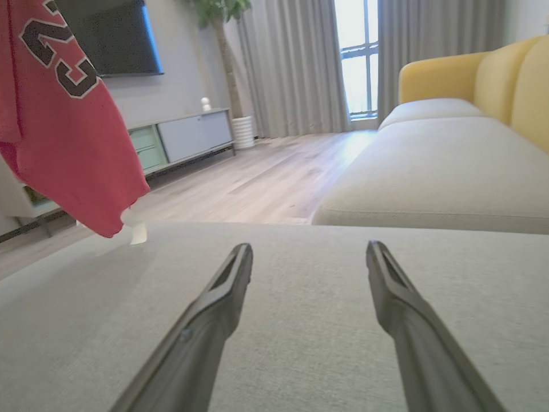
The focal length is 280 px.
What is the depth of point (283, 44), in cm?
349.5
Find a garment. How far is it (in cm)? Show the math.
Location: (48, 115)
Edge pixels: (0, 154), (107, 90)
Span in the image = sqrt((107 - 0)^2 + (154 - 90)^2) = 125 px
Physical span ≈ 14.8 cm
Depth = focal length * physical span / span in the image = 280 * 14.8 / 125 = 33.2 cm
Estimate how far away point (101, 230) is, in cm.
42.0
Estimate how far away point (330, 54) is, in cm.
336.0
